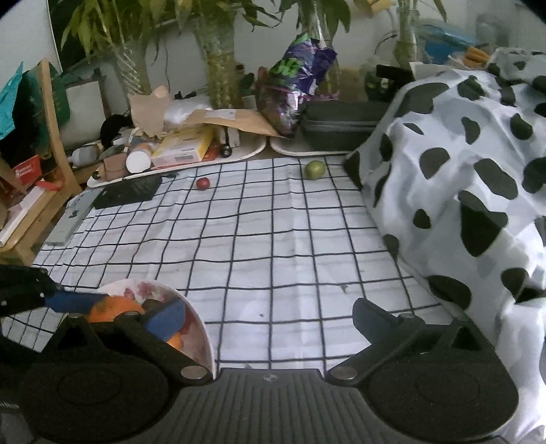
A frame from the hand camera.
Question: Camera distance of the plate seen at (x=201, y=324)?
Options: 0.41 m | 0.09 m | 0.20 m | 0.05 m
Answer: 0.20 m

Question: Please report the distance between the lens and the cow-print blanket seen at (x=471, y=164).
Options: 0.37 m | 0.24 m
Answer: 0.24 m

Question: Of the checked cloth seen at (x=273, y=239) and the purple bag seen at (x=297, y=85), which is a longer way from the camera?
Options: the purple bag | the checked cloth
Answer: the purple bag

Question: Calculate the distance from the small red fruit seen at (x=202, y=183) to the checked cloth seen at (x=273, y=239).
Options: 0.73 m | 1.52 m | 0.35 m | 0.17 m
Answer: 0.17 m

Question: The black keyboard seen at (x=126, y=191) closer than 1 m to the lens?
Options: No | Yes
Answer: Yes

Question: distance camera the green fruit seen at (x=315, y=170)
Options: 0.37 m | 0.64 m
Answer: 0.37 m

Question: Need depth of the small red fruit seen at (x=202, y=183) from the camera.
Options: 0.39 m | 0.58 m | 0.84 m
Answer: 0.39 m

